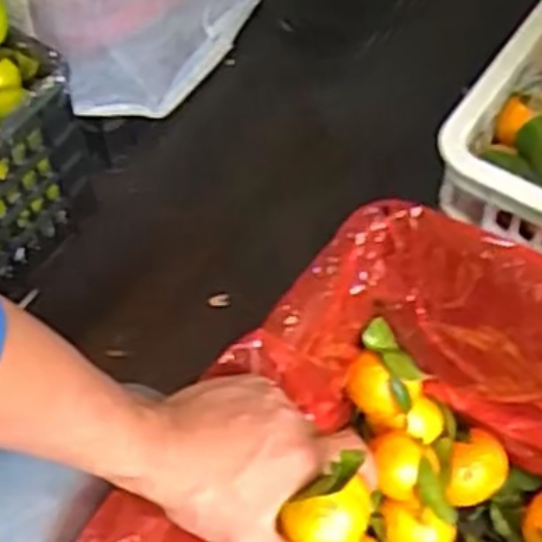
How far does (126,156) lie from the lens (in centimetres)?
95.2

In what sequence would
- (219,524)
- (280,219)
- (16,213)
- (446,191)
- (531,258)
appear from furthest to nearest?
(280,219) → (16,213) → (446,191) → (531,258) → (219,524)

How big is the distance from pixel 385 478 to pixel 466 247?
0.200 metres

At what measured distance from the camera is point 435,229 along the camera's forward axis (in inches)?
24.98

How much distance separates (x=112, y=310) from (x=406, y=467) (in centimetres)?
30.5

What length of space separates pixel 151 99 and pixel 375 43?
278 mm

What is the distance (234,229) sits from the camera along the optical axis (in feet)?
2.991

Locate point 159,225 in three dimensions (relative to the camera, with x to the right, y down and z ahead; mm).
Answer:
(-109, -45, 921)

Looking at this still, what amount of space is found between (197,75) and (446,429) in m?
0.385

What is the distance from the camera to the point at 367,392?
746 millimetres

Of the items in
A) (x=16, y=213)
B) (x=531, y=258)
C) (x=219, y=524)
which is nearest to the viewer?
(x=219, y=524)

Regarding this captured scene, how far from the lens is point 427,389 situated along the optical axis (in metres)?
0.752

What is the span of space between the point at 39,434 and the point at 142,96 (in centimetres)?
43.5

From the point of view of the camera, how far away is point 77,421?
1.551ft

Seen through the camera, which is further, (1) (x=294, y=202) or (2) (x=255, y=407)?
(1) (x=294, y=202)

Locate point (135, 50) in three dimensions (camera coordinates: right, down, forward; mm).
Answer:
(-116, -189, 802)

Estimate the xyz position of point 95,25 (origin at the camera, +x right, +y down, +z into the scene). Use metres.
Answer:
(-0.144, -0.202, 0.765)

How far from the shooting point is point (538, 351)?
25.76 inches

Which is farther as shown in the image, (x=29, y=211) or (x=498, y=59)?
(x=29, y=211)

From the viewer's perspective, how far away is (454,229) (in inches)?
24.80

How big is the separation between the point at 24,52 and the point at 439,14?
446 millimetres

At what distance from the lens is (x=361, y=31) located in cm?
100.0

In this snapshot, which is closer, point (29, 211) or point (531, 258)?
point (531, 258)
